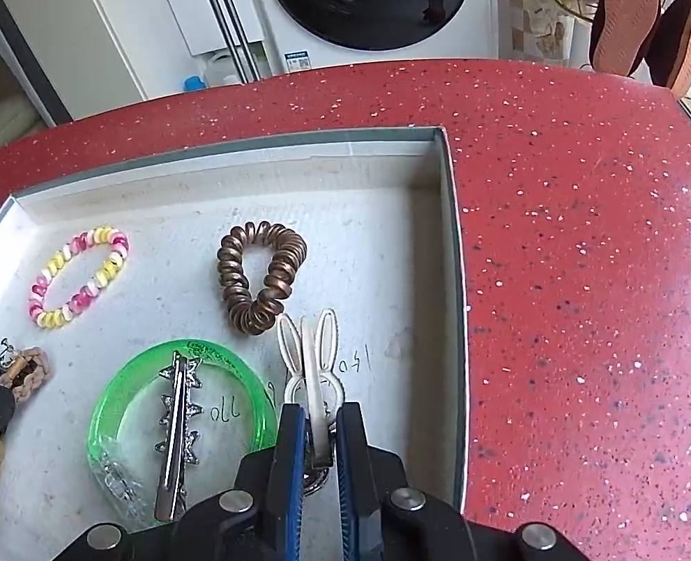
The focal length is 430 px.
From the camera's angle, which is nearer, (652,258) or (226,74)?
(652,258)

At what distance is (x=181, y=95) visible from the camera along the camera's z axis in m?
0.336

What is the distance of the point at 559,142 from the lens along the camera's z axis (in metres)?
0.217

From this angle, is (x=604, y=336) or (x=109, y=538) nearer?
(x=109, y=538)

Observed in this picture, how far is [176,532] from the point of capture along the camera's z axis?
0.061 meters

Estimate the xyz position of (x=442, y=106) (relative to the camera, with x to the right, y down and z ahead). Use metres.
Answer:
(0.062, -0.111, 0.253)

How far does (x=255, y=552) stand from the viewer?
6.3cm

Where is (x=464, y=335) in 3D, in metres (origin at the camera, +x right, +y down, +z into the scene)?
(0.034, 0.015, 0.119)

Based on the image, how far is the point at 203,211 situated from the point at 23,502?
0.176 metres

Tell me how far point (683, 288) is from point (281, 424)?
18.0 centimetres

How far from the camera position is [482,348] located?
15.4 cm

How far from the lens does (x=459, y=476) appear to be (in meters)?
0.097

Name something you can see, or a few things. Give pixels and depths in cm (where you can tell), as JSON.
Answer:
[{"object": "red speckled table", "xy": [607, 288], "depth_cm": 15.9}, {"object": "green bangle", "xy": [119, 392]}, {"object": "brown coil tie", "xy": [262, 281]}, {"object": "white rabbit clip", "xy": [311, 364], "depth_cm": 13.6}, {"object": "silver clip", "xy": [178, 434], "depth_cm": 13.6}]

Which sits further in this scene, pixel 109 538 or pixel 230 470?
pixel 230 470

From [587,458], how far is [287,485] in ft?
0.350

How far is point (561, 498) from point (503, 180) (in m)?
0.152

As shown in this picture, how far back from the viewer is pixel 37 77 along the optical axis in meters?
0.826

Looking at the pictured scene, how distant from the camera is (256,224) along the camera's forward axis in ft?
0.680
